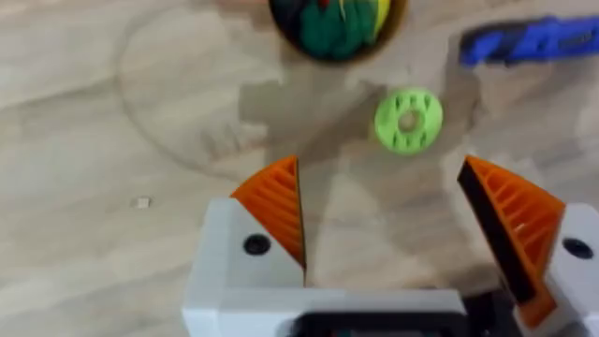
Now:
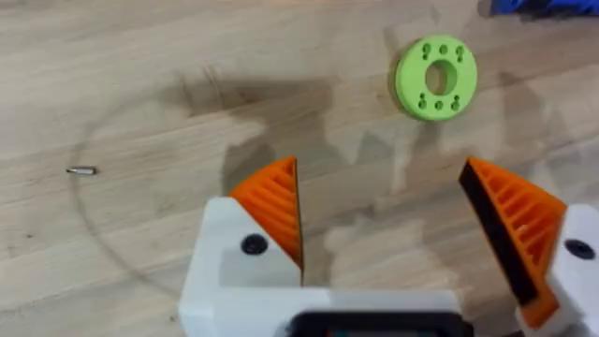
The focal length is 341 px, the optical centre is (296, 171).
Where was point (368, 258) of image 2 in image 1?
[354, 258]
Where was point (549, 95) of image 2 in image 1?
[504, 127]
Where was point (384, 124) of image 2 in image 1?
[366, 157]
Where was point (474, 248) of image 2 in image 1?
[439, 247]
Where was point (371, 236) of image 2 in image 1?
[356, 241]
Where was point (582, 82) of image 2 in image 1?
[532, 115]
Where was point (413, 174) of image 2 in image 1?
[389, 194]
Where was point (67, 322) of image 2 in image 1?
out of view
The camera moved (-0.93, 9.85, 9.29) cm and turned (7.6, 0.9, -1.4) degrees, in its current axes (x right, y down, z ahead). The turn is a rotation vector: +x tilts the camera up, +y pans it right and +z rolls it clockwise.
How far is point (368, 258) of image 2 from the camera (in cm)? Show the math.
In image 1: (354, 258)
Lens distortion: small
With the camera's turn undone = (354, 258) rotated by (-7.6, -0.9, 1.4) degrees = (348, 309)
Parallax in y = 309 - 258 = 51 px
Pixels from centre = 309 - 171 = 138 px
Depth = (focal length × move down - pixels from centre × move ahead) / parallax = (341 × 9.85 - 138 × 9.29) / 51 = (3358.85 - 1282.02) / 51 = 2076.83 / 51 = 40.7 cm
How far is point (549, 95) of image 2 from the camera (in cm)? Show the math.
In image 1: (504, 127)
Lens distortion: small
With the camera's turn undone = (504, 127) rotated by (-7.6, -0.9, 1.4) degrees = (496, 178)
Parallax in y = 178 - 95 = 83 px
Pixels from centre = 178 - 171 = 7 px
Depth = (focal length × move down - pixels from centre × move ahead) / parallax = (341 × 9.85 - 7 × 9.29) / 83 = (3358.85 - 65.03) / 83 = 3293.82 / 83 = 39.7 cm
